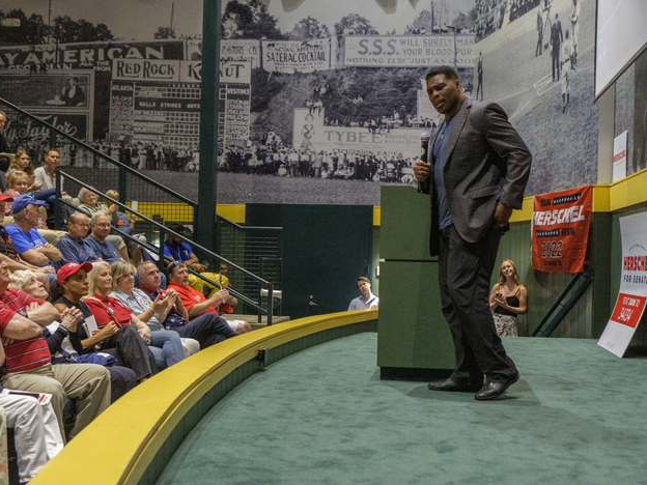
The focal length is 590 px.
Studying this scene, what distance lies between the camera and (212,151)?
24.7 feet

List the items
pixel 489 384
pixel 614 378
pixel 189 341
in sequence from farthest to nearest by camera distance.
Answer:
1. pixel 189 341
2. pixel 614 378
3. pixel 489 384

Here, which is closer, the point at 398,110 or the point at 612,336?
the point at 612,336

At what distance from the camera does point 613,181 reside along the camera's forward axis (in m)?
5.32

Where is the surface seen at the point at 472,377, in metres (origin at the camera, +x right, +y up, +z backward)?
(0.64, -0.58, -2.53)

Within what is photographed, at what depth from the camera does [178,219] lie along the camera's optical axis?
29.2ft

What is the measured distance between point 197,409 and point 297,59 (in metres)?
8.60

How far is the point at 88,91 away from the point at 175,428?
9153mm

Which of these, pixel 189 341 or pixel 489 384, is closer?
pixel 489 384

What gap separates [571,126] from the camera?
653cm

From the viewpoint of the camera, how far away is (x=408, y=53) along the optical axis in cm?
972

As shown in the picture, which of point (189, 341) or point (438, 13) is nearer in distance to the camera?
point (189, 341)

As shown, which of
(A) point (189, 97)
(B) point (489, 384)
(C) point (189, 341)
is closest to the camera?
(B) point (489, 384)

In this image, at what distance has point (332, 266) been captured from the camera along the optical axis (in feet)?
31.3

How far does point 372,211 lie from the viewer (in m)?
9.57

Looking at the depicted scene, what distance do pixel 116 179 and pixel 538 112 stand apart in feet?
20.0

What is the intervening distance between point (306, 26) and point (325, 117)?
5.17ft

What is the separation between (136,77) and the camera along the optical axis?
9.72 metres

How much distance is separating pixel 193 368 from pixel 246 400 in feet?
0.95

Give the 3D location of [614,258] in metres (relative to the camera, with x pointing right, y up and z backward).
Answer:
(2.41, -0.13, -4.89)

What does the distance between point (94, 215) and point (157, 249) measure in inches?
51.5

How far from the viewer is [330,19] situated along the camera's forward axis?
984 cm

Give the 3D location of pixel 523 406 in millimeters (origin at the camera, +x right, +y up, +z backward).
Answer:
(773, -637, -2283)
